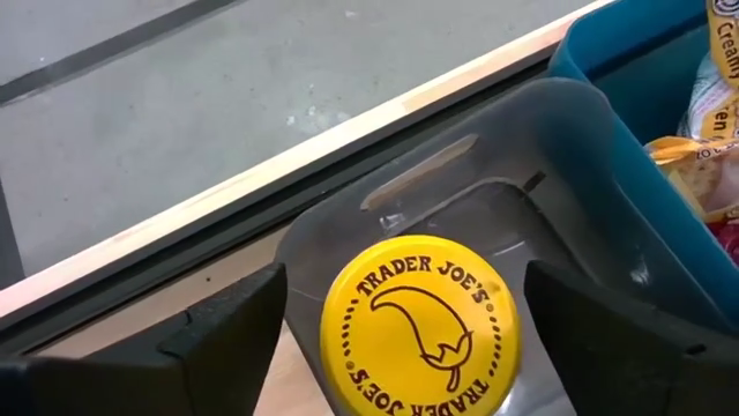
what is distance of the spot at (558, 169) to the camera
Depth: 19.4 cm.
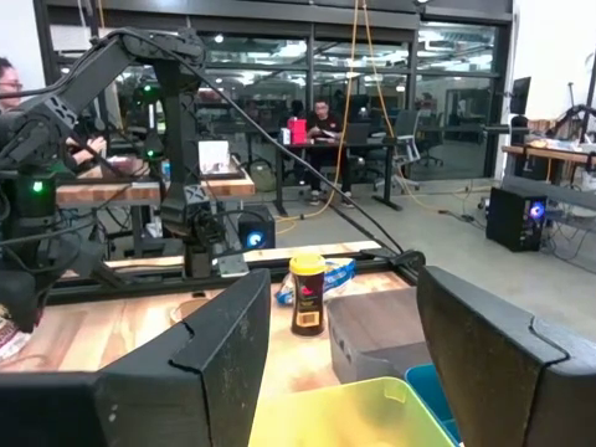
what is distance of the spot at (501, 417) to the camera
Depth: 6.8 cm.
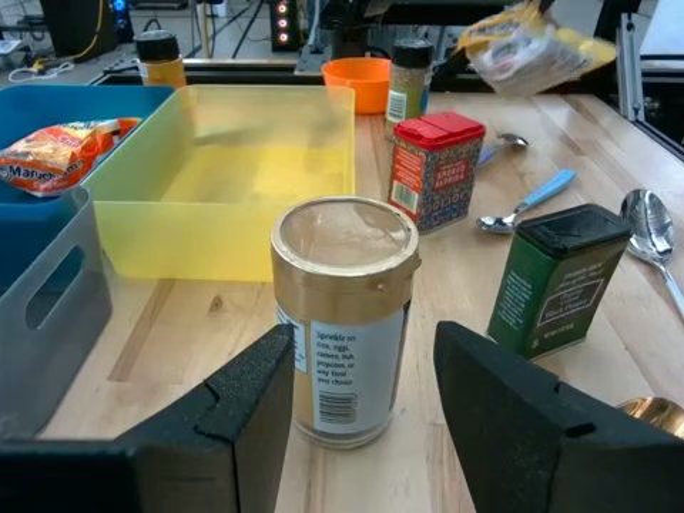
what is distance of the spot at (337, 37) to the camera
Depth: 67.0 cm.
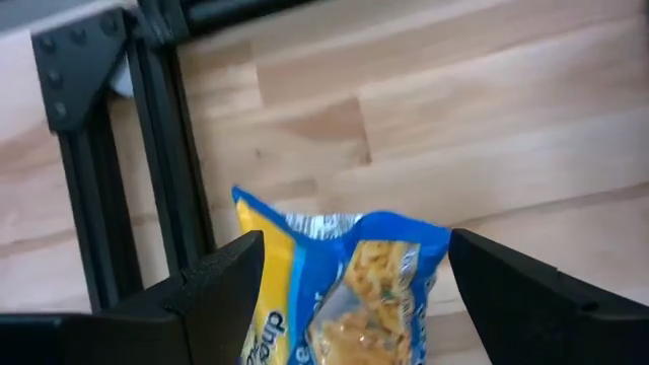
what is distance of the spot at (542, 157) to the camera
Depth: 16.8 cm.
